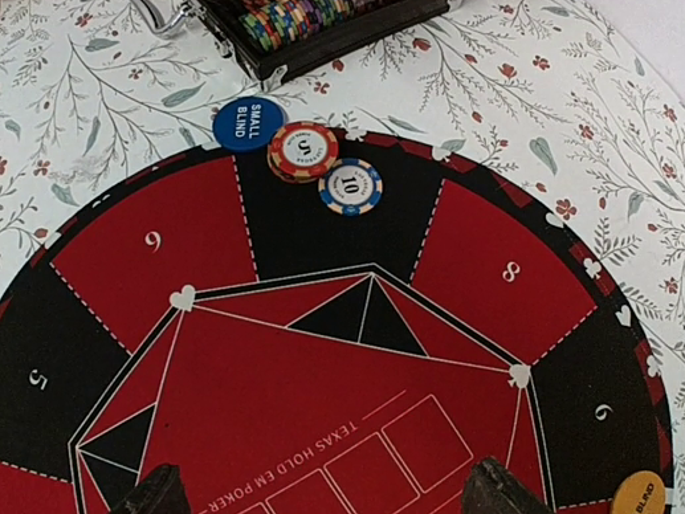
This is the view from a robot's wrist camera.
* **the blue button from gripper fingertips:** 25.1 cm
